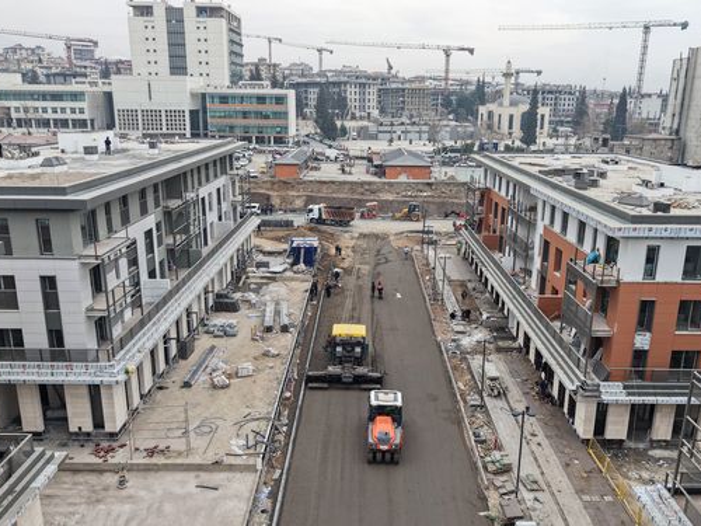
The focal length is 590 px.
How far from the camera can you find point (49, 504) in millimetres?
24478

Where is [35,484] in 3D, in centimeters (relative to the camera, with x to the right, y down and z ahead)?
(-1038, 731, 1954)

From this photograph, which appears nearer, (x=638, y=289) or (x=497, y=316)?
(x=638, y=289)

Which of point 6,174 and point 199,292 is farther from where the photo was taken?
point 199,292

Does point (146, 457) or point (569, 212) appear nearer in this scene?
point (146, 457)

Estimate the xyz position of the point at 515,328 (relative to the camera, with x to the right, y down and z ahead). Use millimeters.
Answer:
(12100, 4841, 42715)

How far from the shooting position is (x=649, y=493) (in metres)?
17.7

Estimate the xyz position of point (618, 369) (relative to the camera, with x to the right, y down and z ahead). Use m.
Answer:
(13.11, 5.20, 28.28)

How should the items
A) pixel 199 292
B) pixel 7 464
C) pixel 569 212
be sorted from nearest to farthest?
1. pixel 7 464
2. pixel 569 212
3. pixel 199 292

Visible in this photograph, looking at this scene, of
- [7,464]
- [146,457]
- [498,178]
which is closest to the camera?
[7,464]

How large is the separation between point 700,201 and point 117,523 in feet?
111

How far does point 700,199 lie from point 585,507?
1943cm

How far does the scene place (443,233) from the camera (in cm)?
7831

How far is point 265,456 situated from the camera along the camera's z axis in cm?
2773

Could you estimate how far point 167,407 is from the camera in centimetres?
3211

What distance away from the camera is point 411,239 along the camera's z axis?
2944 inches

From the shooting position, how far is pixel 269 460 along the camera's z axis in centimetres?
2782

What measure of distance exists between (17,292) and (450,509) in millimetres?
21868

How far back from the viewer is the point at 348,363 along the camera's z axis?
1446 inches

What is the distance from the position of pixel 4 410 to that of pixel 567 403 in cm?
2901

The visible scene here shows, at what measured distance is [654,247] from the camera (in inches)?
1084

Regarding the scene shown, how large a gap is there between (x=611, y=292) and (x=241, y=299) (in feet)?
99.5

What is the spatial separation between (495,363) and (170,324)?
20.9 meters
